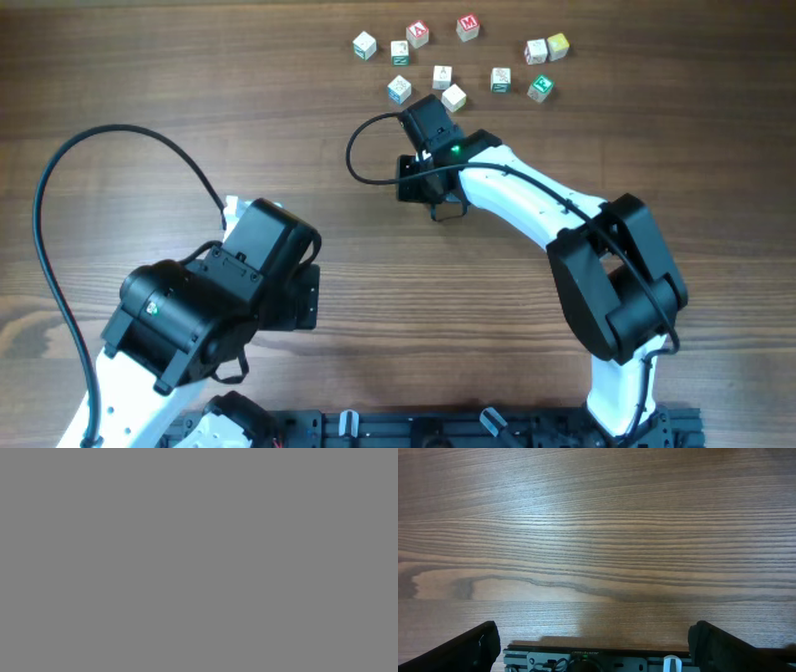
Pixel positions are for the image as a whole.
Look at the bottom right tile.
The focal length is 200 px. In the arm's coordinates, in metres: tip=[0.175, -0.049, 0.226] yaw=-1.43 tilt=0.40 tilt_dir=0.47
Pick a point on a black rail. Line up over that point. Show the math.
Black rail: at (646, 653)
Spot straight below the gripper: (617, 570)
Error right in the picture ≈ 0.051 m
Error up in the picture ≈ -0.133 m
Picture right, in the arm's axes = (cos(yaw), sin(yaw)) = (cos(-1.43), sin(-1.43)) = (0.140, -0.990)
Picture up, in the arm's axes = (-sin(yaw), cos(yaw)) = (0.990, 0.140)
Move = error right × picture right + error up × picture up = 0.051 × (0.140, -0.990) + (-0.133) × (0.990, 0.140) = (-0.125, -0.069) m
Goal = tip + move = (0.175, -0.049) + (-0.125, -0.069) = (0.050, -0.118) m
Distance to move = √((-0.125)² + (-0.069)²) = 0.143 m
Lined up before the move (within 0.02 m)? 0.143 ≥ 0.02, so no
